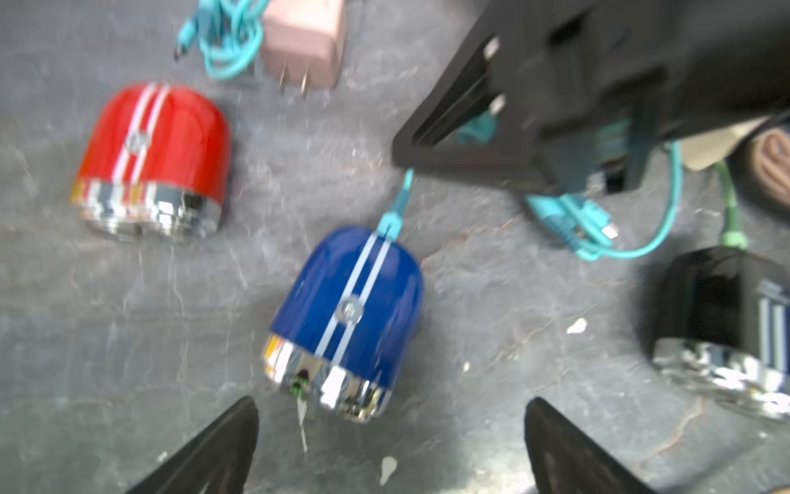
What is the current distance between the fingertips and the red shaver at 157,149, in cm? Round it. Answer: approximately 14 centimetres
What is the current distance between the fingertips and the pink charger, in cm? Round it. Answer: approximately 17 centimetres
What is the current distance between the fingertips and the blue electric shaver at 350,308, in cm? Round it. Answer: approximately 3 centimetres
